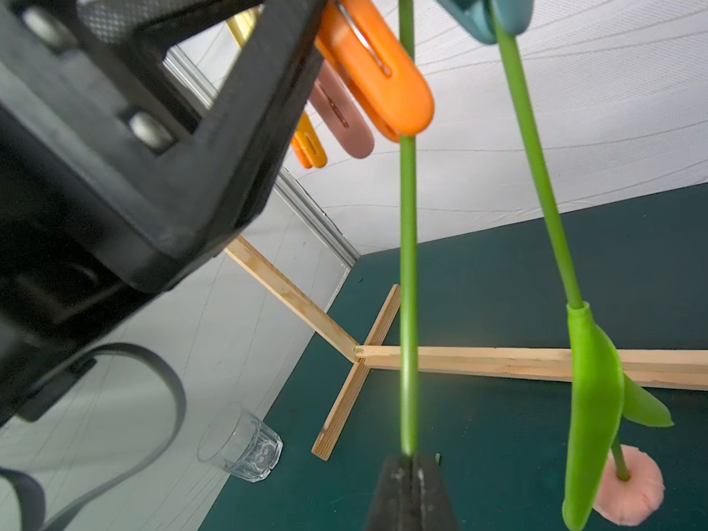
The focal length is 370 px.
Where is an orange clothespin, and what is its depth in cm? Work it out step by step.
Location: (356, 42)
Edges: (341, 75), (396, 38)
Size in the image = √((396 − 341)² + (75 − 38)²) = 66 px
Real size ≈ 1.7 cm
Depth = focal length × real size / size in the image = 370 × 1.7 / 66 = 9.5 cm
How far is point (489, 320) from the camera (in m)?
0.493
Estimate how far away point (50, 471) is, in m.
0.501
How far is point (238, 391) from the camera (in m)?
0.681
